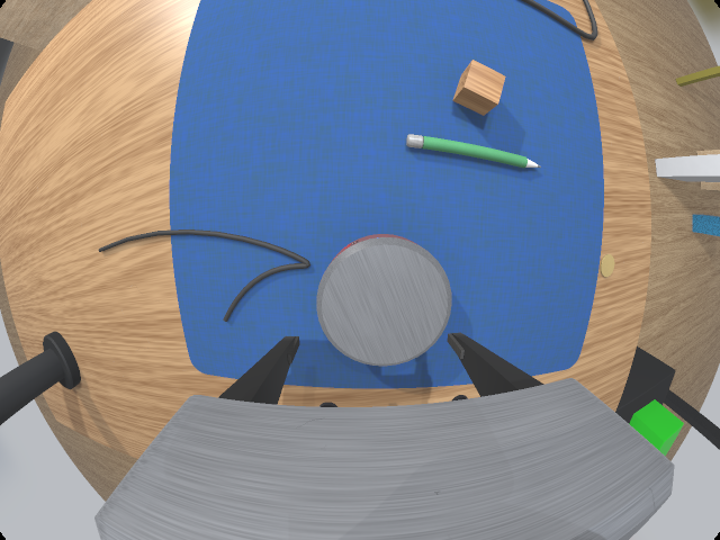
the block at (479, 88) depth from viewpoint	14.3 cm
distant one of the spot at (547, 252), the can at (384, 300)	the spot at (547, 252)
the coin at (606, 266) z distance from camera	19.0 cm
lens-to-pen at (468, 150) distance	16.9 cm
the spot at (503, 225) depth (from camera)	18.7 cm
